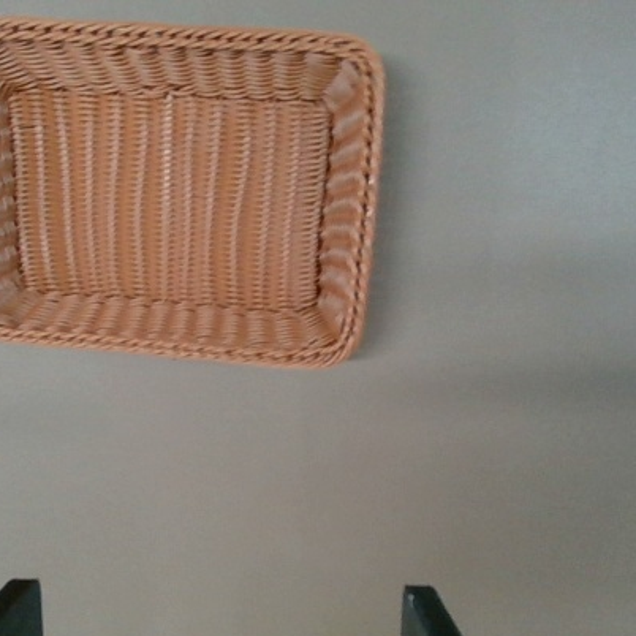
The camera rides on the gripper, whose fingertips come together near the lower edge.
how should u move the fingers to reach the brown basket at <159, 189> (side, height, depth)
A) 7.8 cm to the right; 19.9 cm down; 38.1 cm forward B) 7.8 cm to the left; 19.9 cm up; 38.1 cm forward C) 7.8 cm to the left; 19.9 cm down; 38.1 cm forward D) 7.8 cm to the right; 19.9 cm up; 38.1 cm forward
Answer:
B)
